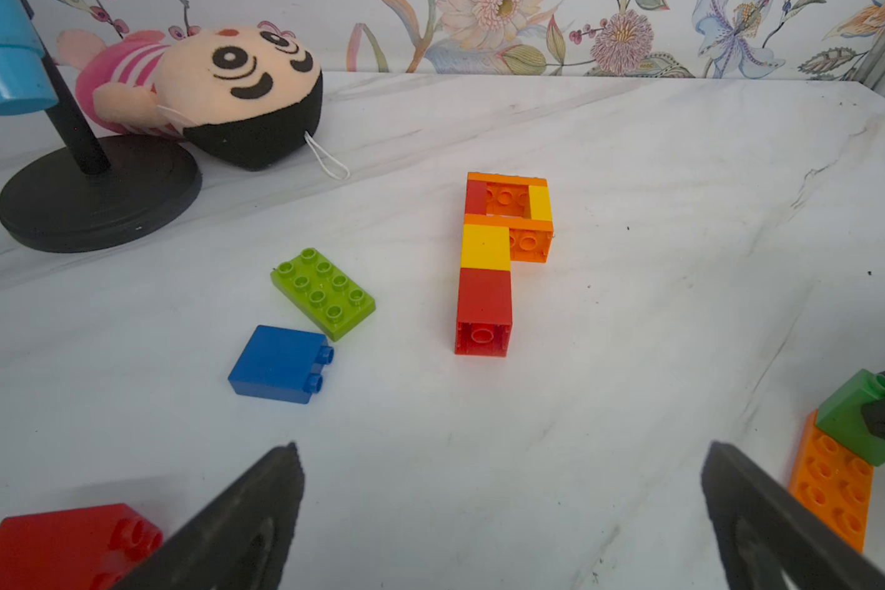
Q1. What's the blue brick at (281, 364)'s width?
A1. Roughly 4 cm.

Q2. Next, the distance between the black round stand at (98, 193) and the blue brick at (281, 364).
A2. Roughly 19 cm.

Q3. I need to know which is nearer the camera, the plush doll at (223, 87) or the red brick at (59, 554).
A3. The red brick.

